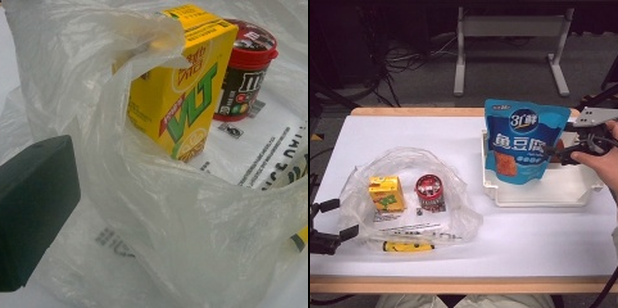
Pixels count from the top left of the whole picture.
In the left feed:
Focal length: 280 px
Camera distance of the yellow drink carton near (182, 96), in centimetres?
16.5
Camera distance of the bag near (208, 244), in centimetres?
10.0
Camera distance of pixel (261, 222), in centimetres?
11.7
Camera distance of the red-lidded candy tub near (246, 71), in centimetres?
22.6
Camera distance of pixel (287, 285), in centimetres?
16.5
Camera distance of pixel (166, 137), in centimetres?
17.8
